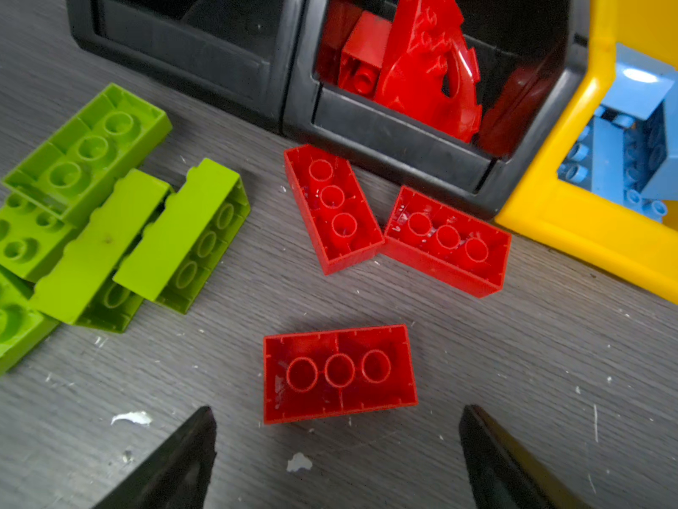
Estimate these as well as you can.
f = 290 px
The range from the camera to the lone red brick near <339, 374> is 127 mm.
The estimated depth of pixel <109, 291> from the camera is 120 mm.
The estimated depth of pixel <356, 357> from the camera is 137 mm.
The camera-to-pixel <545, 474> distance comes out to 63 mm.
